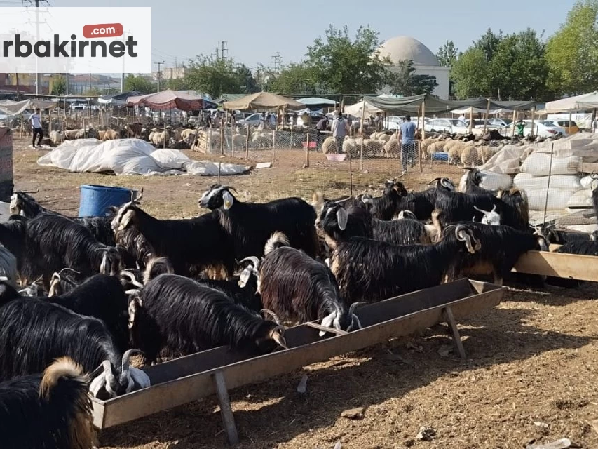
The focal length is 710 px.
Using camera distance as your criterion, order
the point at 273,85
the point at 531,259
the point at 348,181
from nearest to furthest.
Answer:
1. the point at 531,259
2. the point at 348,181
3. the point at 273,85

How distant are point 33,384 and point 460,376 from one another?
2.88 m

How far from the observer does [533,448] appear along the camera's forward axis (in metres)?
3.75

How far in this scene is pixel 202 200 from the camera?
7592 mm

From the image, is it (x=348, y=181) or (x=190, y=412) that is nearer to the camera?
(x=190, y=412)

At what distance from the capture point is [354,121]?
41505 mm

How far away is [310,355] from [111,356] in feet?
4.14

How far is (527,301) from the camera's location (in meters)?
7.27

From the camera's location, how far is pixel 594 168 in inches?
348

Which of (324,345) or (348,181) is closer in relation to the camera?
(324,345)

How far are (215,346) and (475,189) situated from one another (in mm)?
6453

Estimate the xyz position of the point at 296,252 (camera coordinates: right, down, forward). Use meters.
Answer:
(-0.02, 0.24, 5.99)

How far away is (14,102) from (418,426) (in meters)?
37.1

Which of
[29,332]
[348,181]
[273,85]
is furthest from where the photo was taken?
[273,85]

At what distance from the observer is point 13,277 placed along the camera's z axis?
629cm

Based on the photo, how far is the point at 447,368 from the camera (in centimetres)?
516

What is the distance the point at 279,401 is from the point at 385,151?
21.4 meters

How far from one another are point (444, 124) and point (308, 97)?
758cm

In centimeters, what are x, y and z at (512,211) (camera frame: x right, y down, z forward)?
(288, -18, 948)

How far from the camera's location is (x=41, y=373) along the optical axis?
3.82m

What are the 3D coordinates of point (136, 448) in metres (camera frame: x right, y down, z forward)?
(-0.93, 1.28, 4.09)

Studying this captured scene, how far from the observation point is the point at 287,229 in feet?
26.2

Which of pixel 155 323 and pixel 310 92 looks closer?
pixel 155 323
